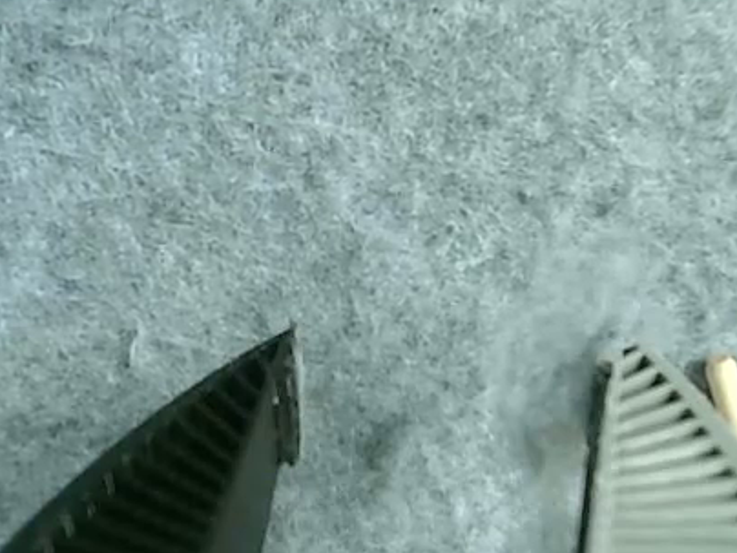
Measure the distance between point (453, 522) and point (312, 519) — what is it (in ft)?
0.090

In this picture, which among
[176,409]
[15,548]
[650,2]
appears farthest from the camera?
[650,2]

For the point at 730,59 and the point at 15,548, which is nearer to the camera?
the point at 15,548

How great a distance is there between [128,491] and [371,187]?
0.238 feet

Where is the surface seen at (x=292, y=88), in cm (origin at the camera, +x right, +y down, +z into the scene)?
(-1.3, -3.3, 14.4)

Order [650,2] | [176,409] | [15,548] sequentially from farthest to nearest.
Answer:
[650,2] > [176,409] > [15,548]

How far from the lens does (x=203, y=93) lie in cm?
14.3

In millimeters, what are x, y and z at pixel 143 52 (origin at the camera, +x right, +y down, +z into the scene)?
(-39, -39, 141)

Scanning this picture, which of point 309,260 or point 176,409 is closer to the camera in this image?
point 176,409

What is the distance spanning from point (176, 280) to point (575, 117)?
0.078 m

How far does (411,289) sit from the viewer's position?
15.3 centimetres

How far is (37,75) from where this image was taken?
14.0cm

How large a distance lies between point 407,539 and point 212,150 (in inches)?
3.29

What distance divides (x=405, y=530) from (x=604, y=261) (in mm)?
64

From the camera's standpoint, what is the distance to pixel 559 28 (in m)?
0.146

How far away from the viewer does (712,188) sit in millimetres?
154

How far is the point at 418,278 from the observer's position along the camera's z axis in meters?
0.153

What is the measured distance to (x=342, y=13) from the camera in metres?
0.142

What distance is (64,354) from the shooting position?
5.94 inches

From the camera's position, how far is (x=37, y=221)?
14.5 centimetres

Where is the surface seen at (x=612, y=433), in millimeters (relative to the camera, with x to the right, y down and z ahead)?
(29, 19, 101)

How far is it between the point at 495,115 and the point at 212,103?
0.051 metres

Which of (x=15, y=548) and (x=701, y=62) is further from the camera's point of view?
(x=701, y=62)
